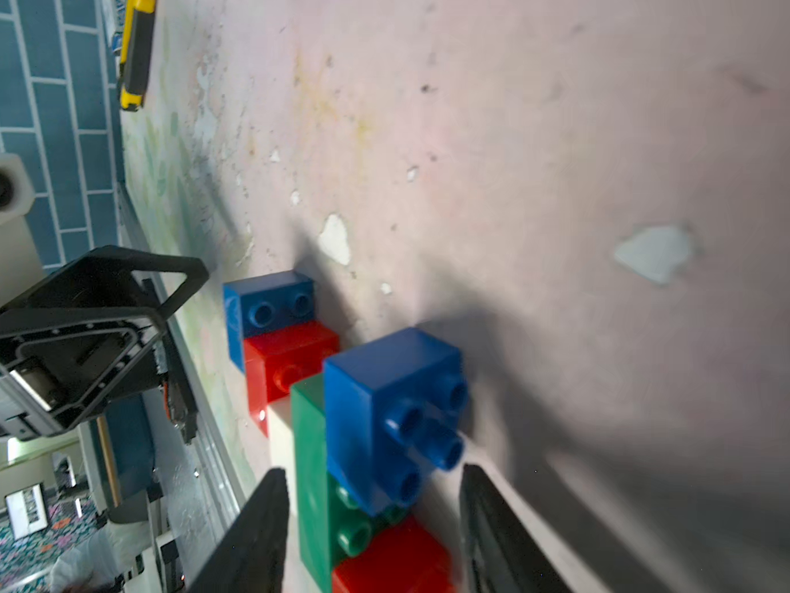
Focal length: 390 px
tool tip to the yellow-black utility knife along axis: 28.1 centimetres
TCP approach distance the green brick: 1.5 centimetres
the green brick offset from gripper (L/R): left 1.6 centimetres
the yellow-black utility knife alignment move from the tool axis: left 17.9 centimetres and up 9.8 centimetres
